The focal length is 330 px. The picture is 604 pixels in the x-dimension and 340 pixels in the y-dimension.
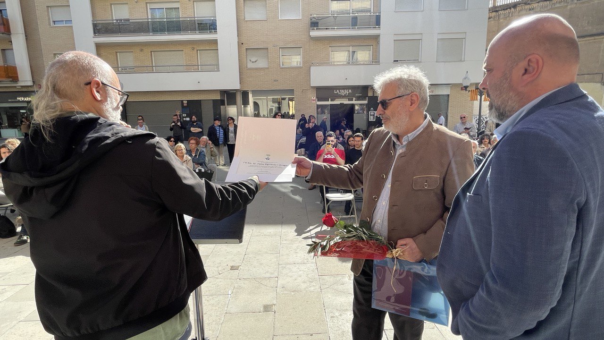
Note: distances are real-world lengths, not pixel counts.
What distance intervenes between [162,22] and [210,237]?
22160 mm

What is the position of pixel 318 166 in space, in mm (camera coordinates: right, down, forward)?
(130, -28, 2643)

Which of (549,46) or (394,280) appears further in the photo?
(394,280)

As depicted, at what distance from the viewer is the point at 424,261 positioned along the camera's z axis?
2072 millimetres

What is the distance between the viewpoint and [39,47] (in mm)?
21562

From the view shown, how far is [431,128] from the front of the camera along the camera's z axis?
2164mm

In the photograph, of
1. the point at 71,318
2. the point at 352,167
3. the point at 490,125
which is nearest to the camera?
the point at 71,318

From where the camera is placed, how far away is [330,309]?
3.42 m

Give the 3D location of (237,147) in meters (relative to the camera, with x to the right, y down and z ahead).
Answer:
(-0.44, -0.15, 2.23)

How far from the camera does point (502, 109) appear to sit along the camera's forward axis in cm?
124

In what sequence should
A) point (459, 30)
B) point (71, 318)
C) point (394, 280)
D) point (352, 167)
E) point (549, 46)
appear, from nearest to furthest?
point (549, 46)
point (71, 318)
point (394, 280)
point (352, 167)
point (459, 30)

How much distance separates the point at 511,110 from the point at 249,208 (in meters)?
6.64

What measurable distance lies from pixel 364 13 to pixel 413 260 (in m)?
21.0

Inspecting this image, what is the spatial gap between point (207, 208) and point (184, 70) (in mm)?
22064

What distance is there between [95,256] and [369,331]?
1.76 meters

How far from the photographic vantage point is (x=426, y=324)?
318 centimetres

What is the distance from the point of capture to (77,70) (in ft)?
4.72

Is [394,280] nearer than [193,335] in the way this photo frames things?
Yes

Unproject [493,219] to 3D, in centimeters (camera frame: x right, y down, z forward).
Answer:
(62, 16, 107)

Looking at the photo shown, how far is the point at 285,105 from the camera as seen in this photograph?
21750mm

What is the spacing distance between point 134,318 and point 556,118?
176 centimetres

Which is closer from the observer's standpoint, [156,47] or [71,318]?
[71,318]

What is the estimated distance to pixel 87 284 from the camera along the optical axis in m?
1.38
